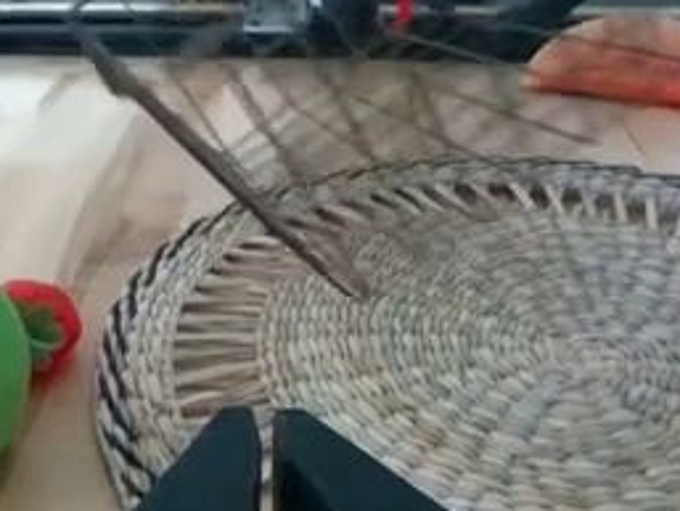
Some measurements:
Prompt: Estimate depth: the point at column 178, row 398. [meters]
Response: 0.266

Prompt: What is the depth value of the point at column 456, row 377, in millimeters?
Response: 288

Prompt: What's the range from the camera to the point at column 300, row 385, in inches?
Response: 11.1

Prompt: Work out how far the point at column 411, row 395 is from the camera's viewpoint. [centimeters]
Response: 27.8

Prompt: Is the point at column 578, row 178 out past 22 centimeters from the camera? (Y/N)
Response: Y

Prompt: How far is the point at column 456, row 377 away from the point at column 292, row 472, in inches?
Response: 8.1

